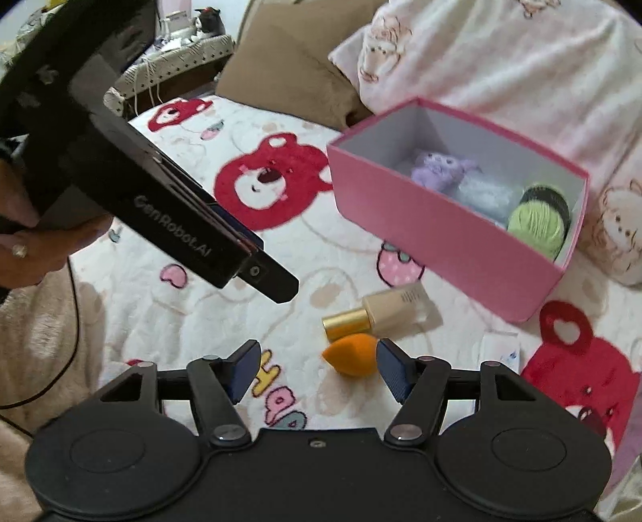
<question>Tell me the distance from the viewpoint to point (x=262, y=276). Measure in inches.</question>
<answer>6.2 inches</answer>
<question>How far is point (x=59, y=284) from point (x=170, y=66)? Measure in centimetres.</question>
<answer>135.5 centimetres</answer>
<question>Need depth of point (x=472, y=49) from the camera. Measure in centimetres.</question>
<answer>29.8 centimetres</answer>
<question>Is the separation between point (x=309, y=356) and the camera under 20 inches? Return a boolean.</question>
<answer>true</answer>
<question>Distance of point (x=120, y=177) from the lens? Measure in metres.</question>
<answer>0.077 metres</answer>
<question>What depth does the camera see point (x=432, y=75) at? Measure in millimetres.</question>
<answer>366 millimetres</answer>
